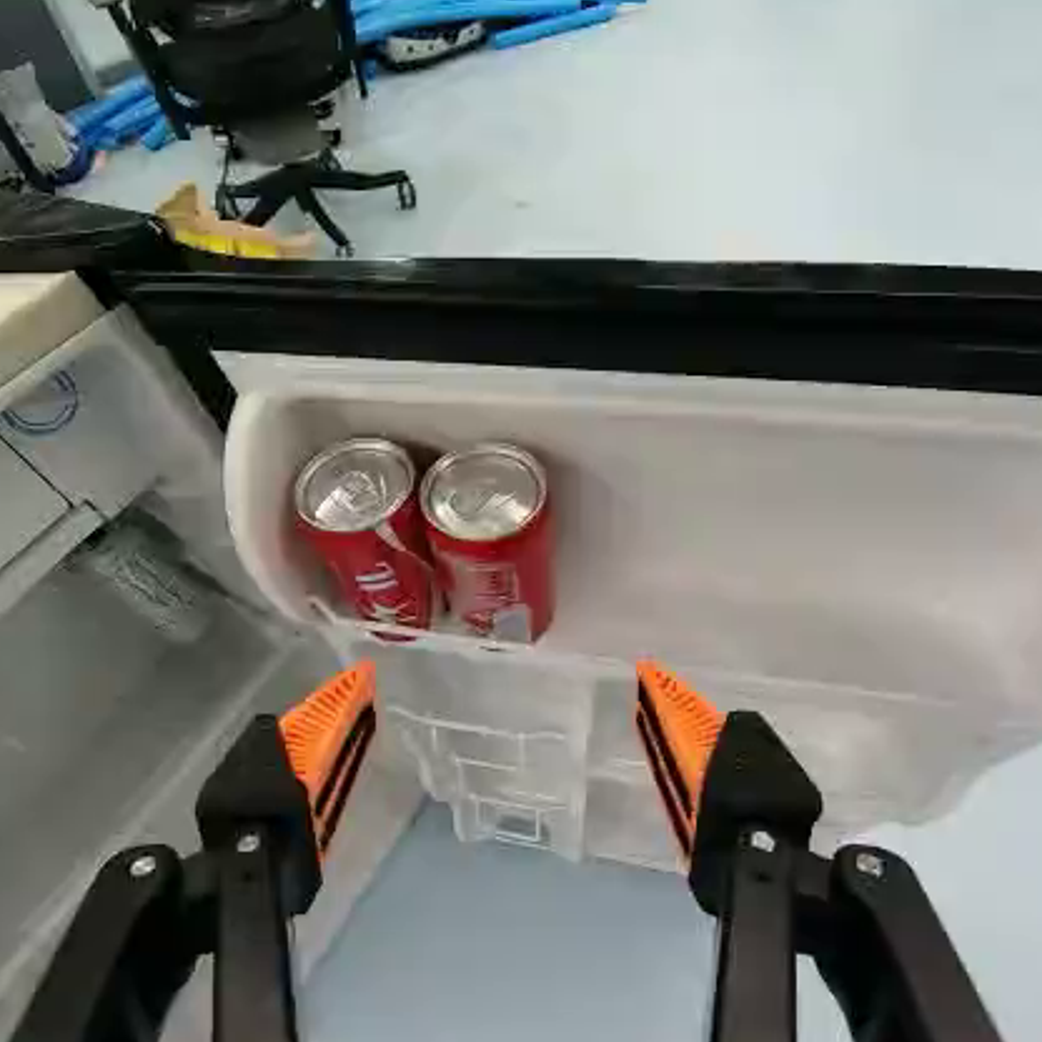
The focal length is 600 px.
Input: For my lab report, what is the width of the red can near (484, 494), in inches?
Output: 2.1 in
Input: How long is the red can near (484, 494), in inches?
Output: 3.6 in
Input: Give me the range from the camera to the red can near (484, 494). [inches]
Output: 10.0 in
